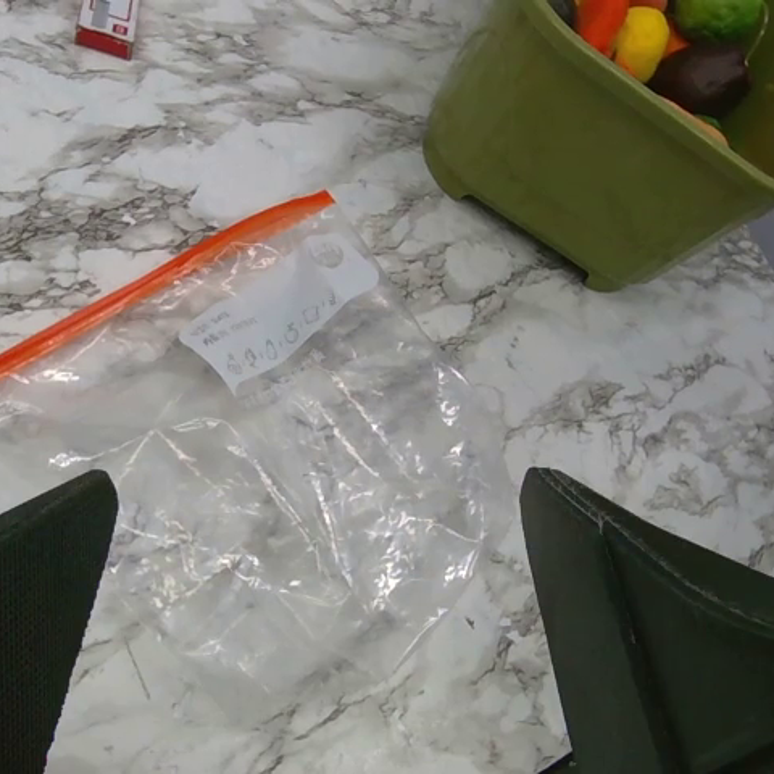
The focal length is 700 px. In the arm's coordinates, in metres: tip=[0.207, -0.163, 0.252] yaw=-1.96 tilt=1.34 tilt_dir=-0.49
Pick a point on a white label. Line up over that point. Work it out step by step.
White label: pixel (252, 329)
Where the gripper would land: (144, 627)
Gap right in the picture ≈ 0.045 m
Gap up in the picture ≈ 0.181 m
Picture right, in the arm's axes = (cos(yaw), sin(yaw)) = (cos(-1.96), sin(-1.96)) = (-0.379, -0.925)
Picture up, in the arm's axes = (-sin(yaw), cos(yaw)) = (0.925, -0.379)
Move = gap right × picture right + gap up × picture up = 0.045 × (-0.379, -0.925) + 0.181 × (0.925, -0.379) = (0.150, -0.110) m
New position = tip + move = (0.207, -0.163) + (0.150, -0.110) = (0.357, -0.273) m
Distance to move = √(0.150² + (-0.110)²) = 0.186 m
Lined up to begin with (within 0.02 m)? 0.186 ≥ 0.02, so no
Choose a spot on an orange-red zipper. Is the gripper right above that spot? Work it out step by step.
Orange-red zipper: pixel (295, 210)
Where the gripper would land: (144, 627)
Gap right in the picture ≈ 0.064 m
Gap up in the picture ≈ 0.267 m
Picture right, in the arm's axes = (cos(yaw), sin(yaw)) = (cos(-1.96), sin(-1.96)) = (-0.379, -0.925)
Picture up, in the arm's axes = (-sin(yaw), cos(yaw)) = (0.925, -0.379)
Move = gap right × picture right + gap up × picture up = 0.064 × (-0.379, -0.925) + 0.267 × (0.925, -0.379) = (0.223, -0.160) m
New position = tip + move = (0.207, -0.163) + (0.223, -0.160) = (0.430, -0.323) m
Distance to move = √(0.223² + (-0.160)²) = 0.274 m
Lined up (within 0.02 m)? 0.274 ≥ 0.02, so no
